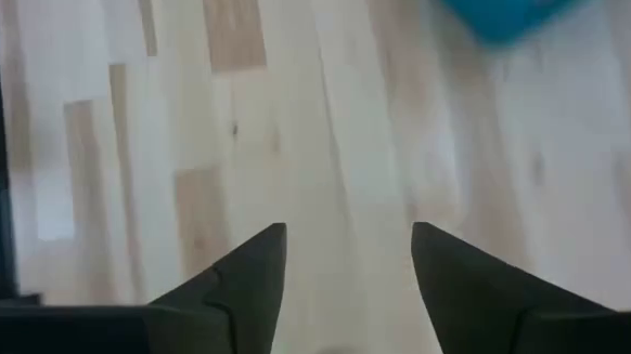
Measured from the camera, the farther of the point at [572, 279] and the point at [90, 161] is the point at [90, 161].
In the real scene, the point at [46, 37] and the point at [434, 286] are separated by 37 cm, point to point.
The distance separating the point at [85, 23] and the point at [90, 161] is roughly 12 cm.
